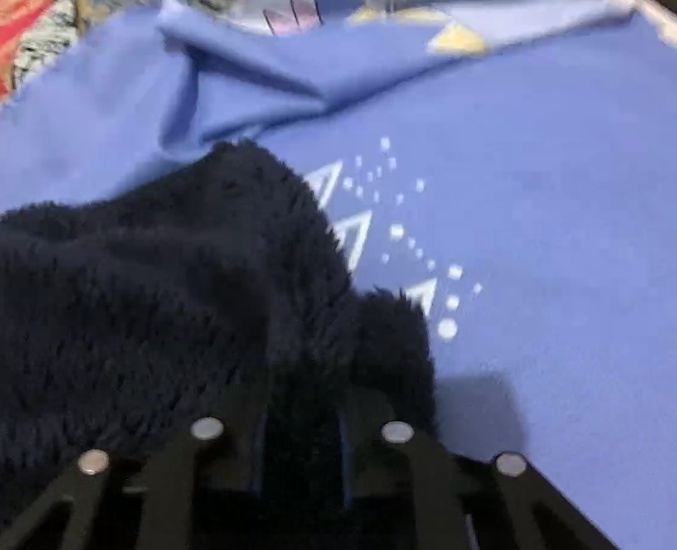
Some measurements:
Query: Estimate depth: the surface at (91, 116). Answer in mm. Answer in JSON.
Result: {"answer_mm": 231}
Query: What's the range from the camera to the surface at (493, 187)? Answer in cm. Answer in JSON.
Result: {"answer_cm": 17.5}
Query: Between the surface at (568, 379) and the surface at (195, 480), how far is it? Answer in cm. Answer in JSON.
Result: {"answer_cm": 13.6}
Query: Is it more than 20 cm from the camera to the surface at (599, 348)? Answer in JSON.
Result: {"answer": false}
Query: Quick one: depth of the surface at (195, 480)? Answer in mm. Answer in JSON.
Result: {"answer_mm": 61}
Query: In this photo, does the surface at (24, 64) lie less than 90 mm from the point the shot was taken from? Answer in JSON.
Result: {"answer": false}
